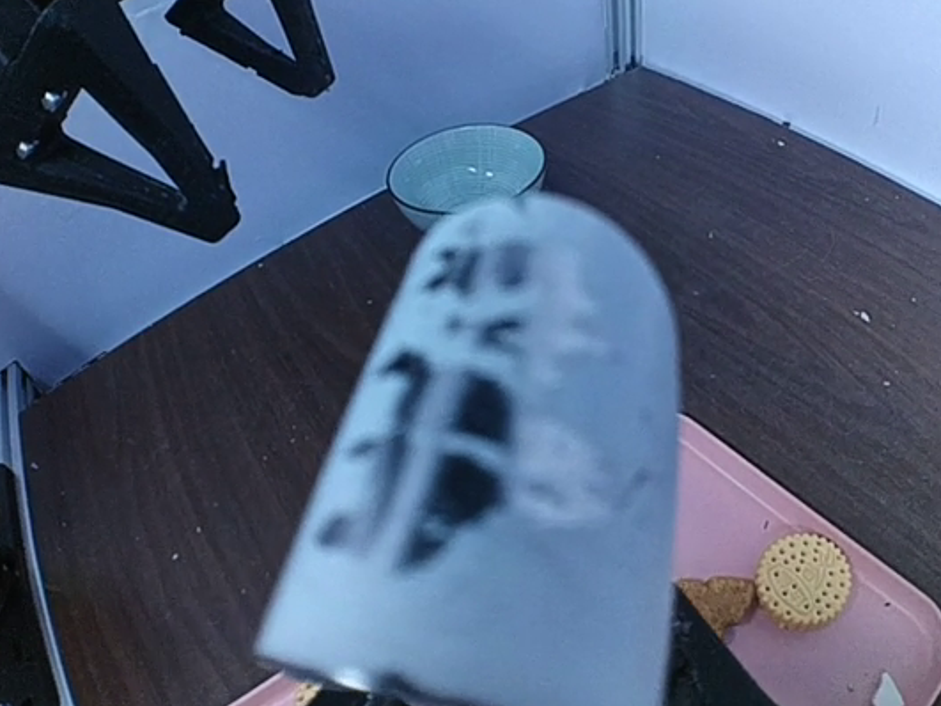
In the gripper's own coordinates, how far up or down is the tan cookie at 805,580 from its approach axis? It's 130 mm down in the gripper's frame.
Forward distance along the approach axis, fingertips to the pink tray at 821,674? Looks like 60 mm.
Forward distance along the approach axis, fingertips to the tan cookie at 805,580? Looks like 98 mm.
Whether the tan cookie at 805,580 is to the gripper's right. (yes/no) Yes
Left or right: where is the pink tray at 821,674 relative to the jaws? Looks like right.
